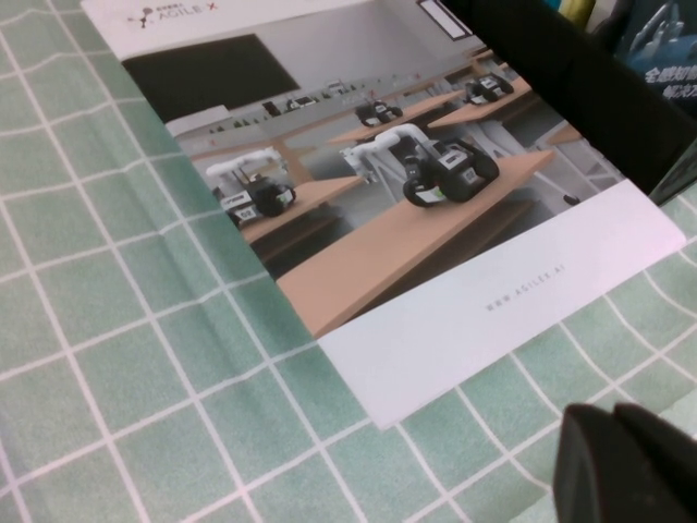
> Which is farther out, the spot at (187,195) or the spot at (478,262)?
the spot at (187,195)
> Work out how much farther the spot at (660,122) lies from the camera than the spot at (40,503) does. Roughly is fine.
approx. 10cm
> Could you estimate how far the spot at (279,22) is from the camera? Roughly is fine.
approx. 40cm
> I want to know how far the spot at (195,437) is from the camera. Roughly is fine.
approx. 30cm
